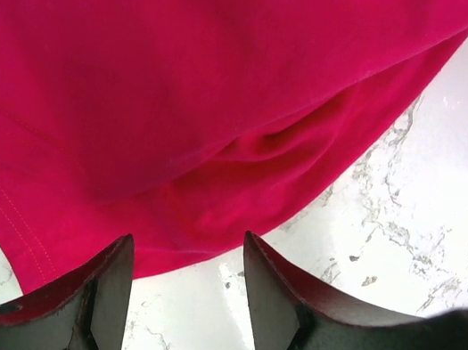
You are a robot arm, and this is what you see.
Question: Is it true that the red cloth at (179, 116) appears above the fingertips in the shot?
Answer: Yes.

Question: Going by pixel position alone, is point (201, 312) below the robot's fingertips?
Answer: Yes.

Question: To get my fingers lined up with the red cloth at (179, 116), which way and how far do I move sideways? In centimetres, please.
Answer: I'd say 0.3 cm left.

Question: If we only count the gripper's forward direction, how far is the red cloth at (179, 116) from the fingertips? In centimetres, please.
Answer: About 3.9 cm, forward only.

